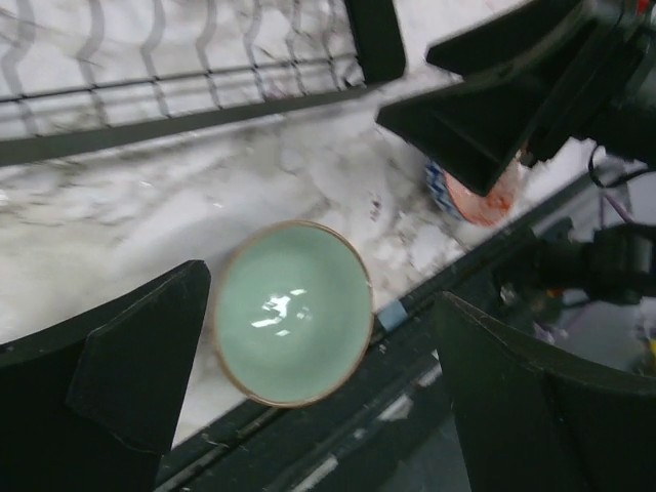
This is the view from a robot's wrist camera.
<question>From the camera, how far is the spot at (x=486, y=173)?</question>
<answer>222 millimeters</answer>
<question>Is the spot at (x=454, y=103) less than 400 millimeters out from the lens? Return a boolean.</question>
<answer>true</answer>
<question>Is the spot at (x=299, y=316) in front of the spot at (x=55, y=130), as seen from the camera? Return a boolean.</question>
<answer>false</answer>
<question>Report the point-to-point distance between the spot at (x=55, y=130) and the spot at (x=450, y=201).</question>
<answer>300 millimeters</answer>
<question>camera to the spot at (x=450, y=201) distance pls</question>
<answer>360 millimeters</answer>
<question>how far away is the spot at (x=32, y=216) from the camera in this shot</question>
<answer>232 millimeters</answer>
